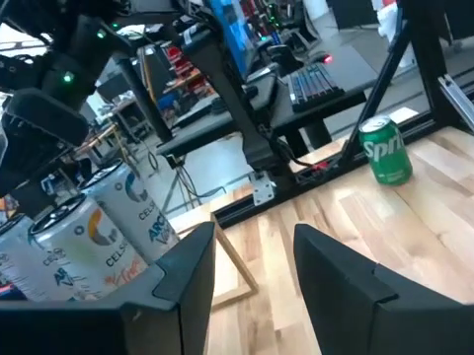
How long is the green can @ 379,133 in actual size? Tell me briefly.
My estimate is 133 millimetres.
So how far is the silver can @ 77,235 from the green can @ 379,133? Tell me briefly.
Somewhere around 499 millimetres.
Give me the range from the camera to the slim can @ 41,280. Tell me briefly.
Looks like 372 millimetres.
